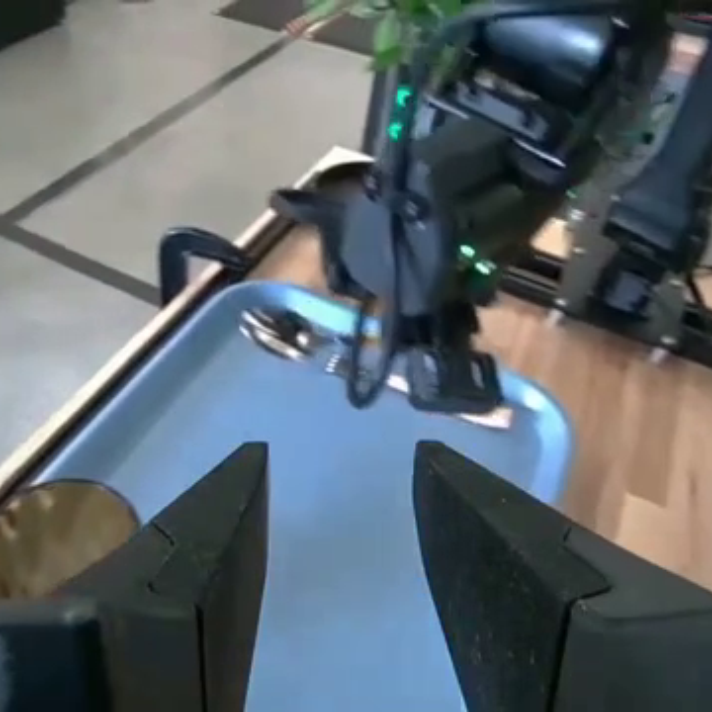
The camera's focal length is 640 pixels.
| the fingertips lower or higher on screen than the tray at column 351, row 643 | higher |
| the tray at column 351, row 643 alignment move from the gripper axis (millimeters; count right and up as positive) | [29, -271] |
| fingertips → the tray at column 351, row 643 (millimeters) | 365 |
